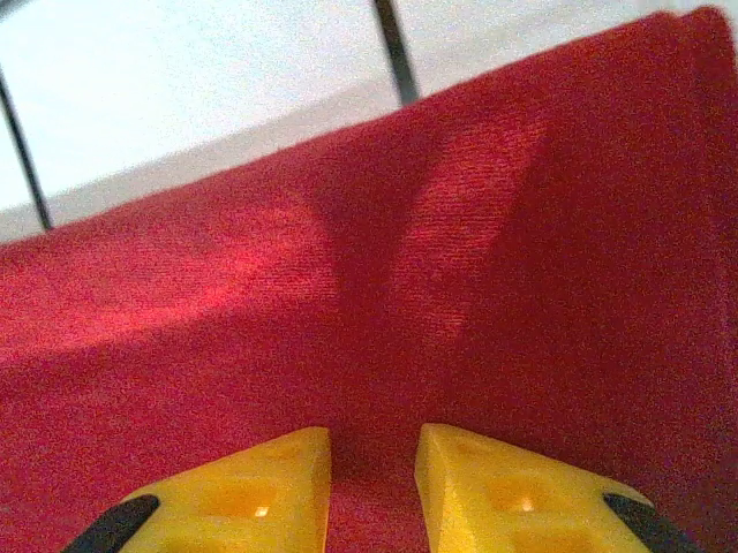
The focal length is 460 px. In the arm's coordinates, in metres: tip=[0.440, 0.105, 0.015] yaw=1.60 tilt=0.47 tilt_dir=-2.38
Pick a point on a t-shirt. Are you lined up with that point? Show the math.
T-shirt: at (346, 300)
Spot straight below the gripper: (379, 448)
Error right in the picture ≈ -0.006 m
Error up in the picture ≈ 0.030 m
Picture right, in the arm's axes = (cos(yaw), sin(yaw)) = (cos(1.60), sin(1.60)) = (-0.029, 1.000)
Picture up, in the arm's axes = (-sin(yaw), cos(yaw)) = (-1.000, -0.029)
Move = error right · picture right + error up · picture up = -0.006 · (-0.029, 1.000) + 0.030 · (-1.000, -0.029) = (-0.030, -0.007) m
Target = tip + move = (0.440, 0.105) + (-0.030, -0.007) = (0.410, 0.098) m
Distance to move = √((-0.030)² + (-0.007)²) = 0.031 m
Lined up (within 0.02 m)? 0.031 ≥ 0.02, so no
